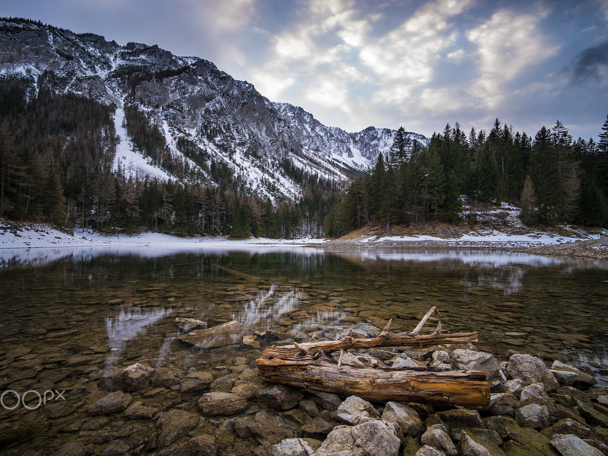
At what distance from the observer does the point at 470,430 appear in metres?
2.54

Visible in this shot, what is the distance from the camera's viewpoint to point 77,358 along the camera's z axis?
13.6 feet

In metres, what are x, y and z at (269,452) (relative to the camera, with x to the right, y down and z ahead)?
(-0.31, 2.04, 2.31)

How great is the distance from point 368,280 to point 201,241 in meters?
62.0

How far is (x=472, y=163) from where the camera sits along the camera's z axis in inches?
2136

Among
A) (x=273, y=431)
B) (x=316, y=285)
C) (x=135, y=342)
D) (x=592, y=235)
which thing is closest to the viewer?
(x=273, y=431)

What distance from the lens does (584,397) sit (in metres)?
3.04

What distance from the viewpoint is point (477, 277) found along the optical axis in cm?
1251

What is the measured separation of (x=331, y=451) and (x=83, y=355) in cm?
446

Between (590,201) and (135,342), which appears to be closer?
(135,342)

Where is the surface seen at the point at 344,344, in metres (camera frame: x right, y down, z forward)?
(0.63, 1.79, 3.95)

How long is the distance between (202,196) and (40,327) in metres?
72.9

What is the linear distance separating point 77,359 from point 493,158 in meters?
62.2

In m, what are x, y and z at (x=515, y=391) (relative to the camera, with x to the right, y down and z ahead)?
(2.55, 1.97, 3.12)

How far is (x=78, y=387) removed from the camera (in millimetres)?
3319

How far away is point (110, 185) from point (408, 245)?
6784cm

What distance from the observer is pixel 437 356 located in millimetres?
4127

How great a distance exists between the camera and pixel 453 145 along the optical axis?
57388 millimetres

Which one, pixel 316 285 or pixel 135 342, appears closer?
pixel 135 342

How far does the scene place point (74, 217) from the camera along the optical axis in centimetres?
6072

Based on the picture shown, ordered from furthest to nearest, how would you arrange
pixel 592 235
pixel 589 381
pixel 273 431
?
pixel 592 235 > pixel 589 381 > pixel 273 431

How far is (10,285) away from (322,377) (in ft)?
43.1

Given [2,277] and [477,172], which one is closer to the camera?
[2,277]
